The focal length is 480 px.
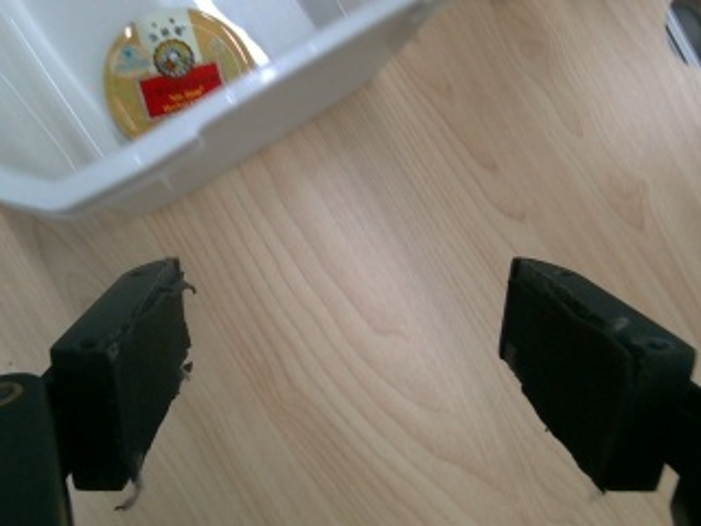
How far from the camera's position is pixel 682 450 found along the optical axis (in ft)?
0.220

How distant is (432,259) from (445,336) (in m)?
0.043

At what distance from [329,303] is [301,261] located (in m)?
0.027

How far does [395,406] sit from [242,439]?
84 millimetres

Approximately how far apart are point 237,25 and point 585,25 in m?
0.202

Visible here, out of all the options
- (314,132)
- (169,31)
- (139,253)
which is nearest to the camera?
(169,31)

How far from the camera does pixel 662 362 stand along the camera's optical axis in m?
0.066

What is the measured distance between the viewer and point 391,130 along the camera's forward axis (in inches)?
10.33

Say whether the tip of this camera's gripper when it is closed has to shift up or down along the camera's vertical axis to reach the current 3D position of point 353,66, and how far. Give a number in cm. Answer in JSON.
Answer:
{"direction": "up", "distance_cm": 8.4}

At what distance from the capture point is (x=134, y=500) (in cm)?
22.5

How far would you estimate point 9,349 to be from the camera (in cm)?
21.8

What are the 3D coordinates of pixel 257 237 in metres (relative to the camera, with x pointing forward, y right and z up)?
(0.246, -0.049, 0.013)

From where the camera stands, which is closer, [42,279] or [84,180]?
[84,180]

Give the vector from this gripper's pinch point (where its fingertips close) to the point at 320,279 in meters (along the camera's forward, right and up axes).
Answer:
(0.141, -0.014, -0.002)

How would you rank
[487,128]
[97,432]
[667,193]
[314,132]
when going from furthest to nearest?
[667,193] > [487,128] > [314,132] > [97,432]

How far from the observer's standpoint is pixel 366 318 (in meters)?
0.259

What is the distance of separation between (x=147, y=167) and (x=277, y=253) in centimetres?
13.4

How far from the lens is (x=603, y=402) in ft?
0.235

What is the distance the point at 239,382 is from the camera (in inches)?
9.60

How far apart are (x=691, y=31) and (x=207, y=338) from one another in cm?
33.8

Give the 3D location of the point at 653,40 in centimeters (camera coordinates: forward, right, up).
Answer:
(30.0, 18.0, 13.3)

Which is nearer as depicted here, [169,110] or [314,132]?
[169,110]

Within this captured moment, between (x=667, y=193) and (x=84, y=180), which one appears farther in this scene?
(x=667, y=193)

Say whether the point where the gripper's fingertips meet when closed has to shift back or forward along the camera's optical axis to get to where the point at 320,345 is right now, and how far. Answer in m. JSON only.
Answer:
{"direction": "forward", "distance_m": 0.141}

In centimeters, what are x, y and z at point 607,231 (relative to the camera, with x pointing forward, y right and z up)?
(29.2, 14.9, 1.9)

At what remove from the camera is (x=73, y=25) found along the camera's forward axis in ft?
0.733

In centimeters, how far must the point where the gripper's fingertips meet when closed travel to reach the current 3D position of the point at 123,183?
6.1
